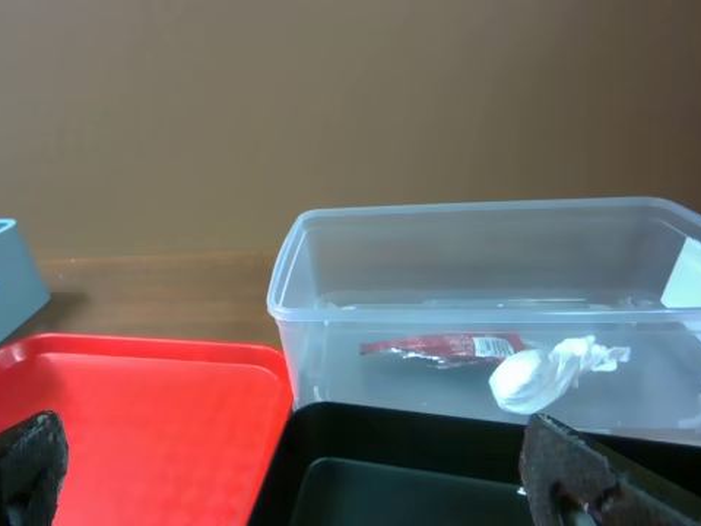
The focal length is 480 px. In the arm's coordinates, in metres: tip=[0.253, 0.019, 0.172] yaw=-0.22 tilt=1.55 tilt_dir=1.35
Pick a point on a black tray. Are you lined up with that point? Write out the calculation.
Black tray: at (374, 466)
Where the gripper would land, going straight down: below the picture
Error right in the picture: about 0.036 m
Error up in the picture: about 0.147 m
Picture right, in the arm's axes = (cos(yaw), sin(yaw)) = (cos(-0.22), sin(-0.22)) = (0.976, -0.218)
Picture up, in the arm's axes = (-sin(yaw), cos(yaw)) = (0.218, 0.976)
Move = error right * picture right + error up * picture up = 0.036 * (0.976, -0.218) + 0.147 * (0.218, 0.976) = (0.067, 0.136) m
Target = tip + move = (0.253, 0.019) + (0.067, 0.136) = (0.320, 0.155) m
Distance to move = sqrt(0.067^2 + 0.136^2) = 0.152 m
Lined up (within 0.02 m)? 0.152 >= 0.02, so no
